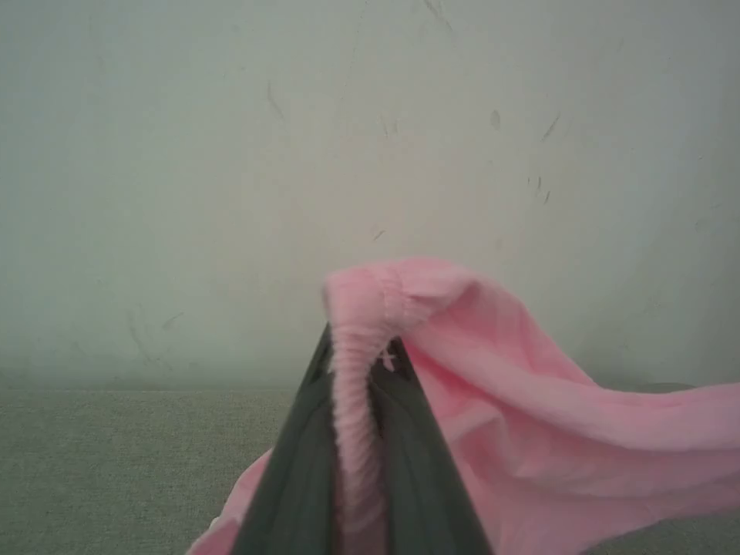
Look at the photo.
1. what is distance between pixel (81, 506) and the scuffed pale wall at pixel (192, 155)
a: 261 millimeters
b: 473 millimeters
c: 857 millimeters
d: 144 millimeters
a
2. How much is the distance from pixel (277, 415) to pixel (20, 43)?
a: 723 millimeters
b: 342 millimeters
b
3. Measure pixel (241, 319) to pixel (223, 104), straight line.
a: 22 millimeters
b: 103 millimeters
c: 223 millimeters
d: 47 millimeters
c
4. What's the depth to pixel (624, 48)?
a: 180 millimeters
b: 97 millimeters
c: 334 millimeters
c
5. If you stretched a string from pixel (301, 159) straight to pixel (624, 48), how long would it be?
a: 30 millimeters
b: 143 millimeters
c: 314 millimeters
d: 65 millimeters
c
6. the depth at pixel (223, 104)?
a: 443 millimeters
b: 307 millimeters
b
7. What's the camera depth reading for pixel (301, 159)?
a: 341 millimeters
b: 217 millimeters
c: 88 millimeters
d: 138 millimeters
a
